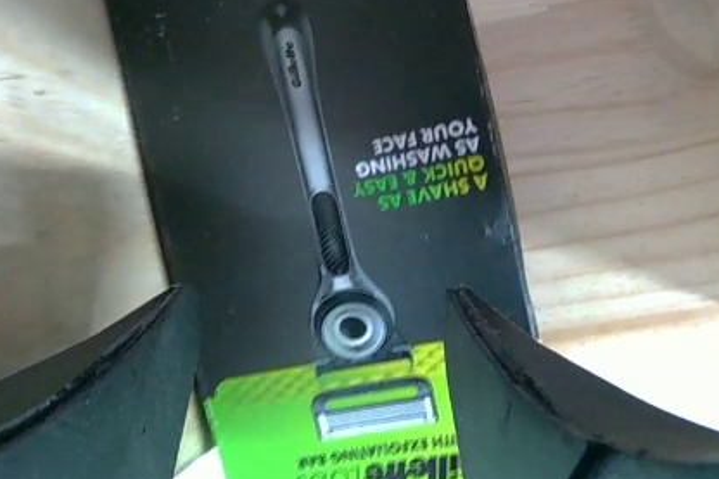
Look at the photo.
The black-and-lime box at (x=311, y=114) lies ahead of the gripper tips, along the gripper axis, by 0.059 meters.
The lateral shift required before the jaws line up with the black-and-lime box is 0.005 meters left.
